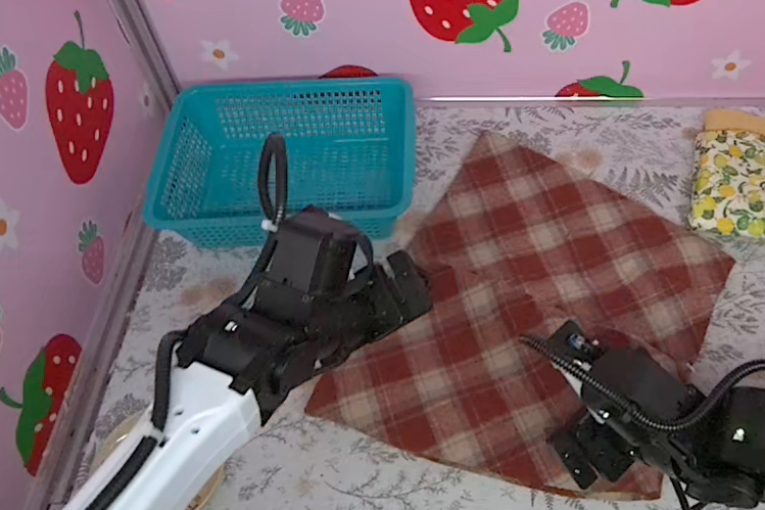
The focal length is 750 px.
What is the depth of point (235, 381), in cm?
51.9
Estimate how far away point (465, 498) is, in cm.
84.5
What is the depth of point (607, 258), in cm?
103.9
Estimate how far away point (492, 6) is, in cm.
114.2
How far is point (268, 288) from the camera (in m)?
0.601
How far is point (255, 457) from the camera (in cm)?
87.2
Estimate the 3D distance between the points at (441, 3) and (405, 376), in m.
0.553
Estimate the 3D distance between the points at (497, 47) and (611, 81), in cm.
20.6
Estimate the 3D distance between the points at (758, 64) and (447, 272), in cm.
61.9
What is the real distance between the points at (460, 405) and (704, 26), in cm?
68.3
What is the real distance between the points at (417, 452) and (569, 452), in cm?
23.2
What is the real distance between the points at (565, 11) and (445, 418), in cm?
62.3
